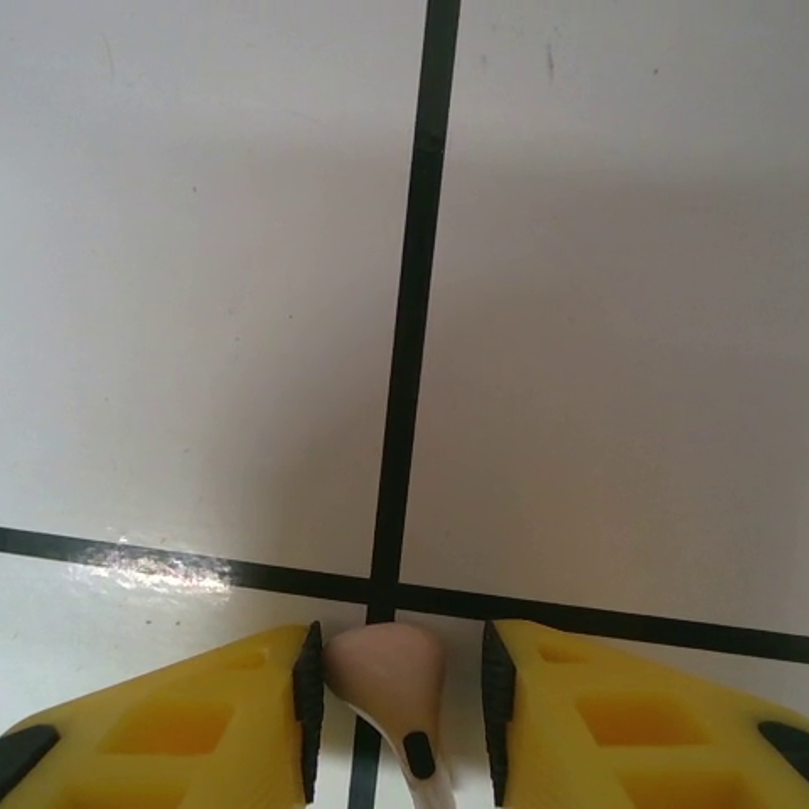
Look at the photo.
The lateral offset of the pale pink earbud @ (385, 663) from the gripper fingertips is 0.2 centimeters to the left.
